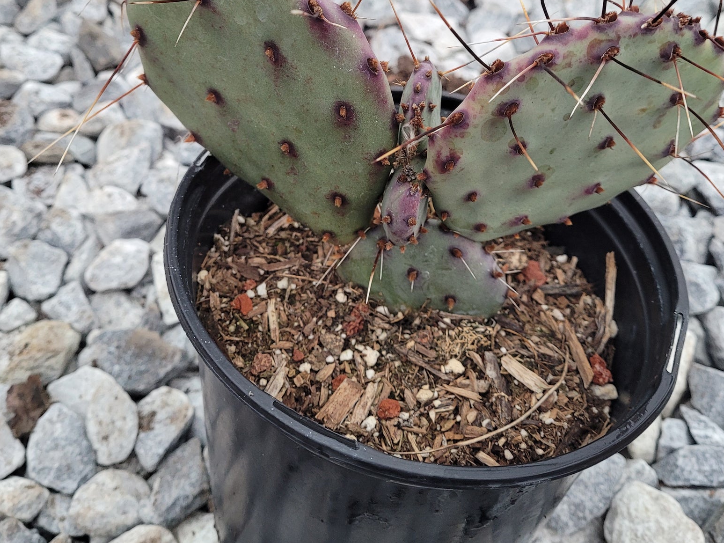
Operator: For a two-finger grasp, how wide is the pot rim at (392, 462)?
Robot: 13.8 centimetres
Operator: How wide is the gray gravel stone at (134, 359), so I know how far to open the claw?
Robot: 2.7 centimetres
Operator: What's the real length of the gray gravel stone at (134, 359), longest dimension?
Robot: 4.2 centimetres
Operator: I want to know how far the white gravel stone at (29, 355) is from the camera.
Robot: 43.6 centimetres
